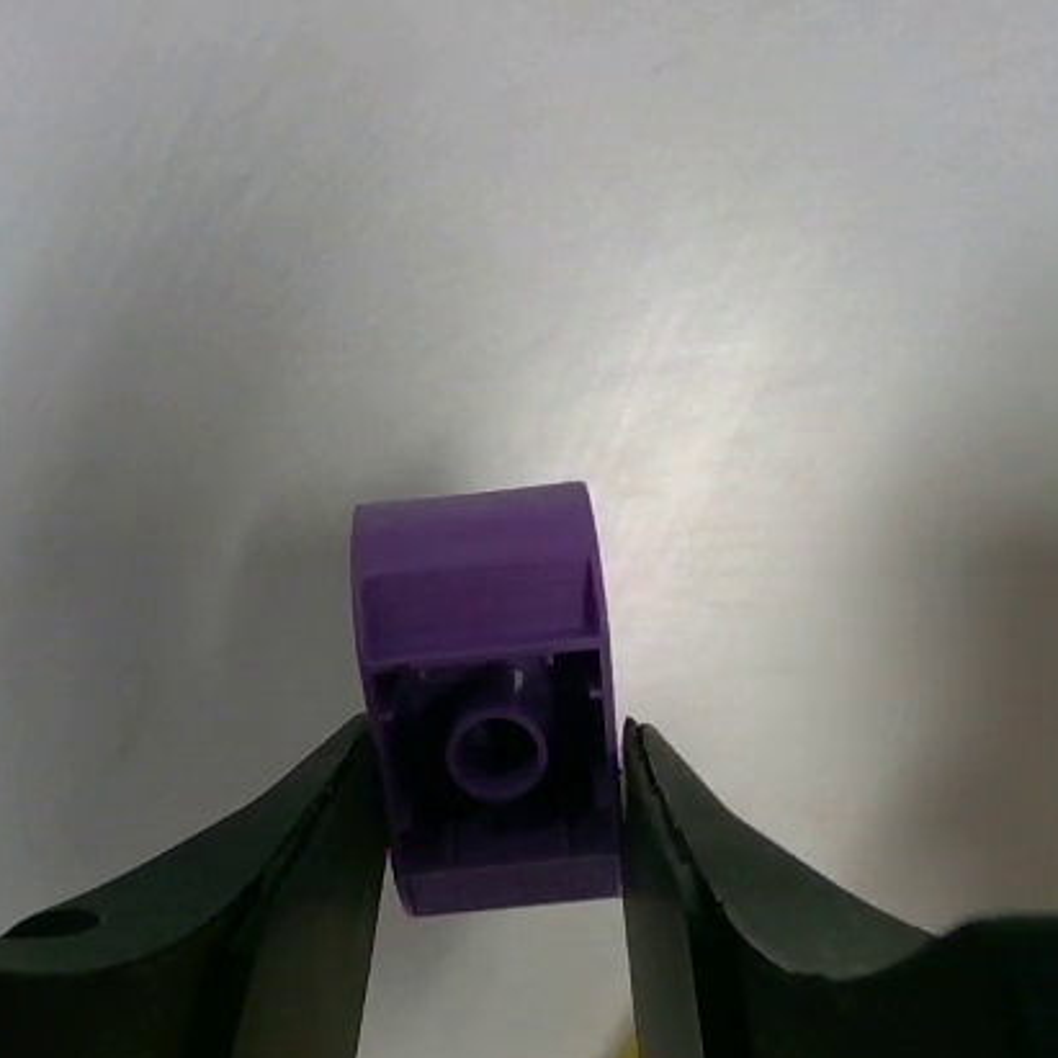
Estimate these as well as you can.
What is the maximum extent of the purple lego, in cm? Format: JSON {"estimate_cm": 5.4}
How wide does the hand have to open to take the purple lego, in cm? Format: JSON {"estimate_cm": 3.0}
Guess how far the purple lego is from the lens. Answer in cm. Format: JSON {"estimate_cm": 12.2}
